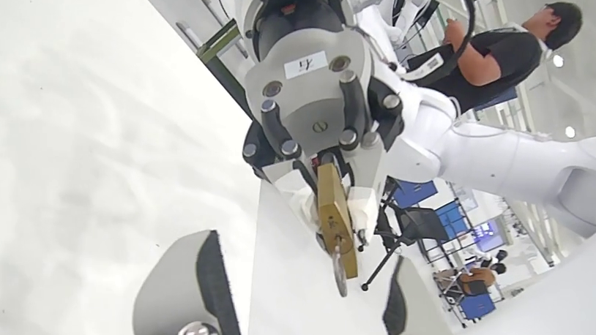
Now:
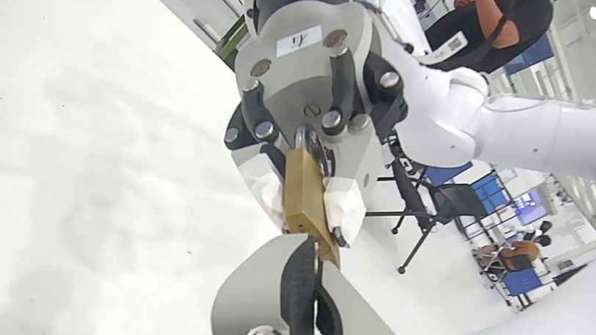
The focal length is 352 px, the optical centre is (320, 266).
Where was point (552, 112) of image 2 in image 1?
[511, 141]
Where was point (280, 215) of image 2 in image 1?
moved
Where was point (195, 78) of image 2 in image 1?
[176, 79]
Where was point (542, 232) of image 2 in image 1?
[498, 261]
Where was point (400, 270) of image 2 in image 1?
[364, 287]
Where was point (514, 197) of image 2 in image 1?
[474, 225]
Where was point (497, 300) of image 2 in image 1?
[454, 323]
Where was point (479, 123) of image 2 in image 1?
[445, 145]
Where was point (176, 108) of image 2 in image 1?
[156, 105]
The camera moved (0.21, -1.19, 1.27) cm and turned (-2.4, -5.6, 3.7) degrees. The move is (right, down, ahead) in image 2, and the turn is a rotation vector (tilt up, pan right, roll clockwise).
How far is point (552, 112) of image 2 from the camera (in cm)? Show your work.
Same point in image 1: (511, 141)
Lens distortion: too large to triangulate
Estimated depth: about 41.5 cm
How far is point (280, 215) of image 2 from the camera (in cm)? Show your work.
Same point in image 1: it moved, so can't triangulate
Estimated depth: about 14.1 cm
